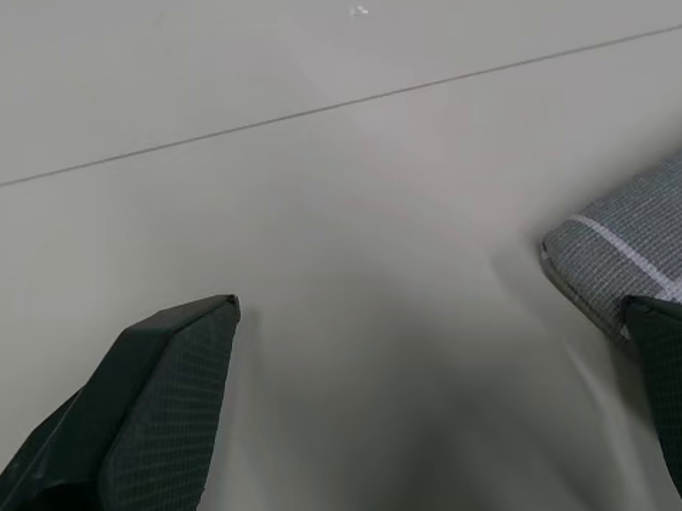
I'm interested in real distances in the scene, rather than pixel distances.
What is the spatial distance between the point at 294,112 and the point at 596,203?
82 millimetres

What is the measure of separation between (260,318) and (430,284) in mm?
37

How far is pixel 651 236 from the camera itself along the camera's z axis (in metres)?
0.105

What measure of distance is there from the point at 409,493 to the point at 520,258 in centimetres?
5.7

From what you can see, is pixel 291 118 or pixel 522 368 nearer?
pixel 522 368

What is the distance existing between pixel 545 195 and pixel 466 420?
6.1cm

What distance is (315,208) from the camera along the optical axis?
135mm

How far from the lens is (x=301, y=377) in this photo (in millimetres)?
108

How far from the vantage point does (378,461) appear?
0.098 metres

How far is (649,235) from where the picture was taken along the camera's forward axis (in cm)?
10.5

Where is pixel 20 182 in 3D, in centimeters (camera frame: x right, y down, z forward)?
(-7.8, -1.8, 14.4)

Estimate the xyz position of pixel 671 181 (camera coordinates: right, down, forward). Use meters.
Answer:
(0.069, -0.016, 0.114)

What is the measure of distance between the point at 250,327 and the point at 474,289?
0.048 m

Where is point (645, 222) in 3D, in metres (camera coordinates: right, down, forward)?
(0.060, -0.007, 0.107)

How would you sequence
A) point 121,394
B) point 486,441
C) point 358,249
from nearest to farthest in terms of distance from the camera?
point 121,394, point 486,441, point 358,249

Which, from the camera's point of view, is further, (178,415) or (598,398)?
(598,398)

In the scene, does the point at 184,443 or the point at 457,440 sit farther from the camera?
the point at 457,440

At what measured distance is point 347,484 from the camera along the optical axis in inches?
3.79

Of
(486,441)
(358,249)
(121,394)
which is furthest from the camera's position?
(358,249)

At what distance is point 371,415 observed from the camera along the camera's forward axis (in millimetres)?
103

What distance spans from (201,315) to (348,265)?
44 mm

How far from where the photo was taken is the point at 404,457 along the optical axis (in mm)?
99

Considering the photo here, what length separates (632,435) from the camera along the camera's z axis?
3.95 inches
